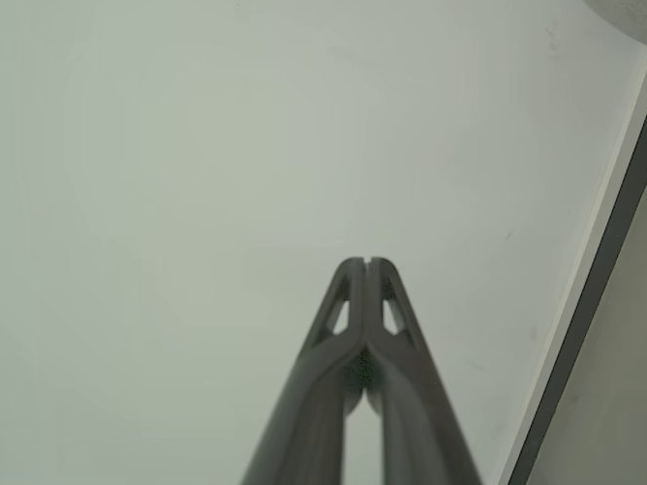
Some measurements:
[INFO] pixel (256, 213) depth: 72.3 cm
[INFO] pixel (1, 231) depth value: 73.8 cm
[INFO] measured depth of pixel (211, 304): 80.4 cm
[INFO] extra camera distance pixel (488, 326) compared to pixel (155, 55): 21.0 cm
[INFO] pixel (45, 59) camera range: 61.8 cm
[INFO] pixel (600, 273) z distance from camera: 75.9 cm
